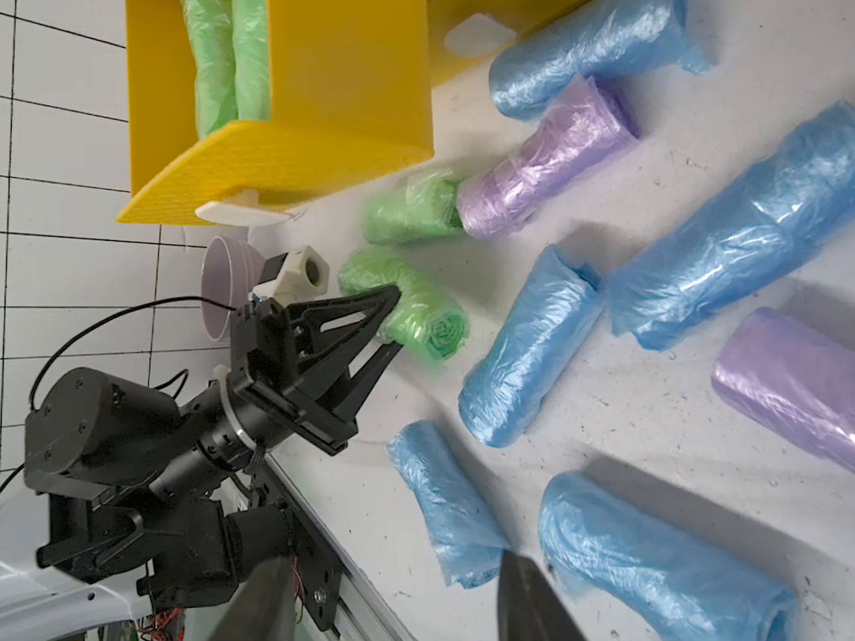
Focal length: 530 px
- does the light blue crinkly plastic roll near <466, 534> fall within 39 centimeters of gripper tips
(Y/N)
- Y
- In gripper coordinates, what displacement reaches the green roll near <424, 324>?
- Move the gripper 1.7 centimeters to the right, 7.9 centimeters down and 22.3 centimeters forward.
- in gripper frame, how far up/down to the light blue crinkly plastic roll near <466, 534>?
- The gripper should go 17.5 centimeters down.
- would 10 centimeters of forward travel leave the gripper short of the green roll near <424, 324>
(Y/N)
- Y
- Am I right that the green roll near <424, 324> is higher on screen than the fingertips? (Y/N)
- Y.
